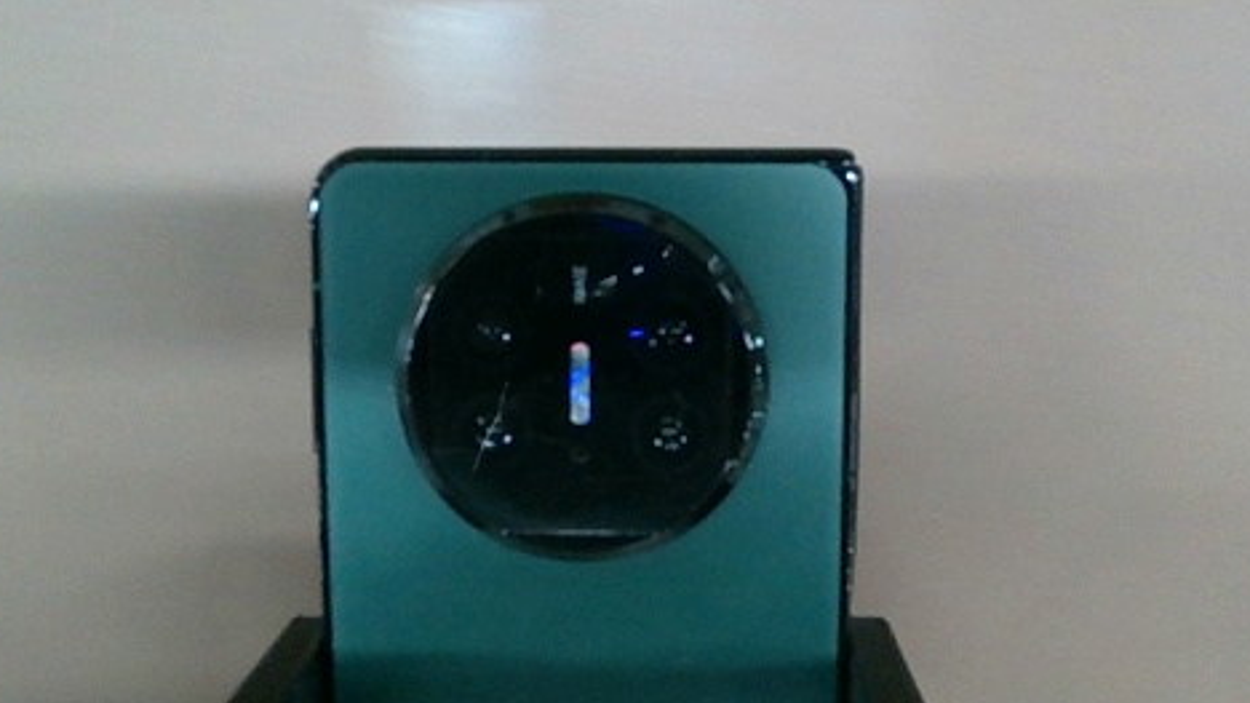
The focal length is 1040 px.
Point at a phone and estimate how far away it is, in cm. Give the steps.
Pixel: (586, 354)
Edge pixels: (324, 522), (850, 522)
Span in pixels = 850 − 324 = 526 px
True span ≈ 6.8 cm
Distance from the camera = focal length × true span ÷ span in pixels = 1040 × 6.8 ÷ 526 = 13.4 cm
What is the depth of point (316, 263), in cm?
13.1
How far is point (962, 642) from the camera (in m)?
0.227
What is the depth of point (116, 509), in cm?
20.1
